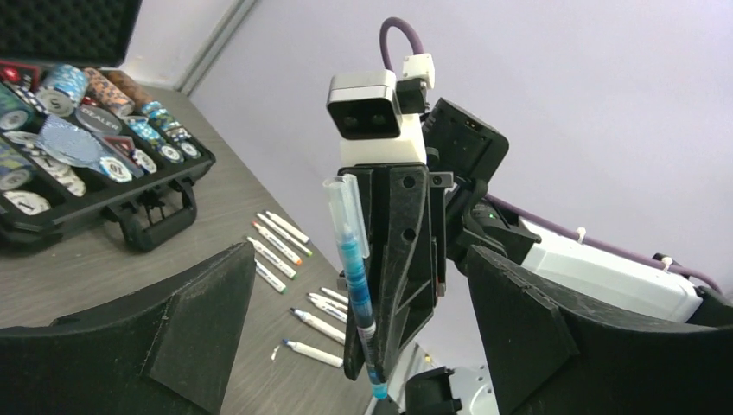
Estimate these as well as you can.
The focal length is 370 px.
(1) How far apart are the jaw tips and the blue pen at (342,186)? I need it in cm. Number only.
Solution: 3.0
